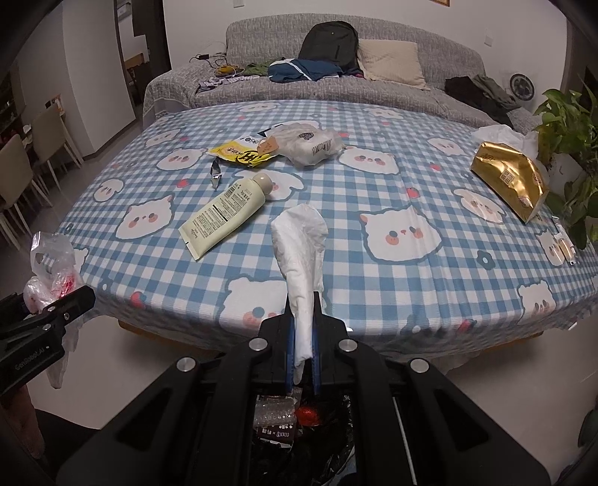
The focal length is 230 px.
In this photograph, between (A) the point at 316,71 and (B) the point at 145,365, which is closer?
(B) the point at 145,365

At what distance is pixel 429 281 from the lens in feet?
0.68

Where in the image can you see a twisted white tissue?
[301, 246]

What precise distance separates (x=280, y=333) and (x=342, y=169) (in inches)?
11.35

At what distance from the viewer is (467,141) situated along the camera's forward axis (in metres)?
0.45

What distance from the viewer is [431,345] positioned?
20.2 centimetres

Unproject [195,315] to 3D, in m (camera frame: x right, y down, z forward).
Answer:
(-0.102, 0.067, 0.190)

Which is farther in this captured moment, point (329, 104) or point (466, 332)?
point (329, 104)

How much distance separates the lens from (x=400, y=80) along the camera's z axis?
1.03 meters

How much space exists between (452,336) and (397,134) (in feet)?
1.34

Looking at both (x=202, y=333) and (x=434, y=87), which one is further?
(x=434, y=87)

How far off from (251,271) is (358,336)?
4.60 inches

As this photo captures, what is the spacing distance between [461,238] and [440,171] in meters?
0.16

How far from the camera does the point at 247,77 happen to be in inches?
40.08

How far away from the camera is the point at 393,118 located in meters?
0.48

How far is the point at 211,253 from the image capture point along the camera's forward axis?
231 mm

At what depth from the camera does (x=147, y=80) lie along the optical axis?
2342mm

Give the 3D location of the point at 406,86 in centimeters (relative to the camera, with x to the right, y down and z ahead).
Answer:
(58.9, -90.9, 100.8)
